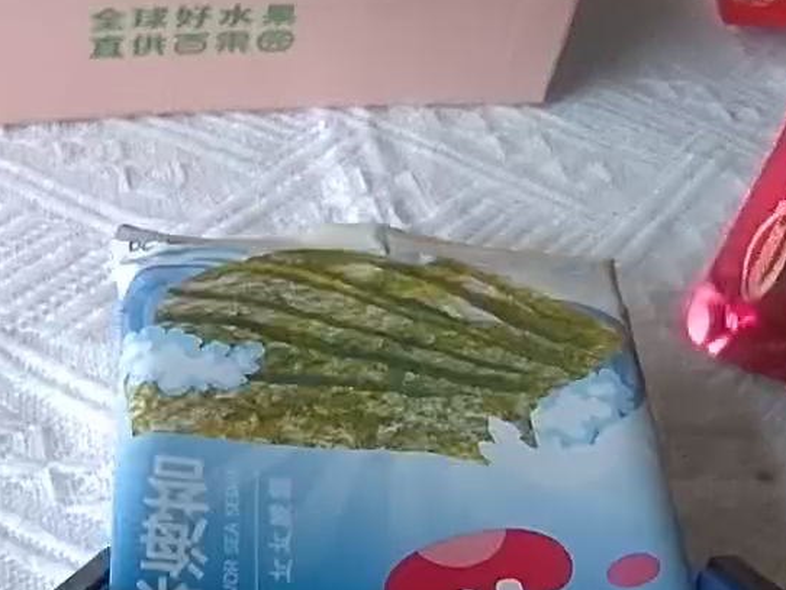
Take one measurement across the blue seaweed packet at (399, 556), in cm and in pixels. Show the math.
True size ≈ 7.5 cm
Edges: (111, 558), (681, 556)
Size in pixels = √((681 − 111)² + (558 − 556)²) = 570 px
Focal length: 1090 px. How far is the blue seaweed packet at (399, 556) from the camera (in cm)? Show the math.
Distance from the camera = focal length × true size / size in pixels = 1090 × 7.5 / 570 = 14.3 cm
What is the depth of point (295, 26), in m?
0.25
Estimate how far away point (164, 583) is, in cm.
12.8
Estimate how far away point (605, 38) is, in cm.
33.4
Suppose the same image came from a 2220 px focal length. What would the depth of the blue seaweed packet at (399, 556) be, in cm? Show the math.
Distance from the camera = focal length × true size / size in pixels = 2220 × 7.5 / 570 = 29.2 cm
